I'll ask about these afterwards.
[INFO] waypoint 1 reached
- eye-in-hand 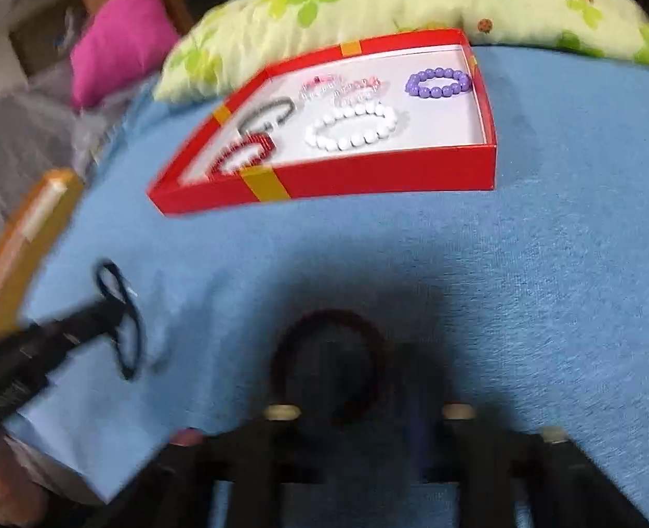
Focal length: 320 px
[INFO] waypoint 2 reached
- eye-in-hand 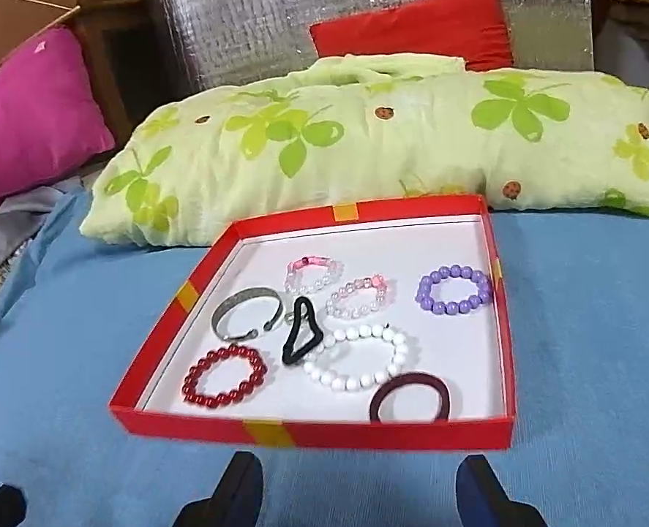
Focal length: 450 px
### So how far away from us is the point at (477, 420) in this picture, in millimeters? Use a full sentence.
The distance between the lens and the point at (477, 420) is 207 mm.

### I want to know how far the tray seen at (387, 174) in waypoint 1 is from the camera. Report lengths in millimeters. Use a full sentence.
The tray seen at (387, 174) in waypoint 1 is at a depth of 168 mm.

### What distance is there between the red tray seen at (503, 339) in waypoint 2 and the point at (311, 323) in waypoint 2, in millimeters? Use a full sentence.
The Euclidean distance from the red tray seen at (503, 339) in waypoint 2 to the point at (311, 323) in waypoint 2 measures 141 mm.

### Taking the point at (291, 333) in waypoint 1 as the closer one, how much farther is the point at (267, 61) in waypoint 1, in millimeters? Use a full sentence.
With the point at (291, 333) in waypoint 1 set to zero depth, the point at (267, 61) in waypoint 1 sits at 227 mm.

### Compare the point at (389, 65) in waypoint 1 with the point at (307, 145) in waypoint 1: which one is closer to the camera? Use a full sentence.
Measured from the camera, the closer of the point at (389, 65) in waypoint 1 and the point at (307, 145) in waypoint 1 is the point at (307, 145) in waypoint 1.

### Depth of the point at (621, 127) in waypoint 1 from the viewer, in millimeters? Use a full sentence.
Relative to the camera, the point at (621, 127) in waypoint 1 sits at a depth of 150 mm.

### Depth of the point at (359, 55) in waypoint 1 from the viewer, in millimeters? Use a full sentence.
The point at (359, 55) in waypoint 1 appears at a camera distance of 336 mm.

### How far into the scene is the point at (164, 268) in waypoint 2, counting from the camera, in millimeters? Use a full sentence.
Looking through the camera, the point at (164, 268) in waypoint 2 is about 508 mm away.

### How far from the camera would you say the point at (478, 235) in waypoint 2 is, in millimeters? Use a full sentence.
The range from the camera to the point at (478, 235) in waypoint 2 is 400 mm.

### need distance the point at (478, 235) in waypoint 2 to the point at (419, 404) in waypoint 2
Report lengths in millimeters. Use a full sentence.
distance from the point at (478, 235) in waypoint 2 to the point at (419, 404) in waypoint 2 is roughly 202 mm

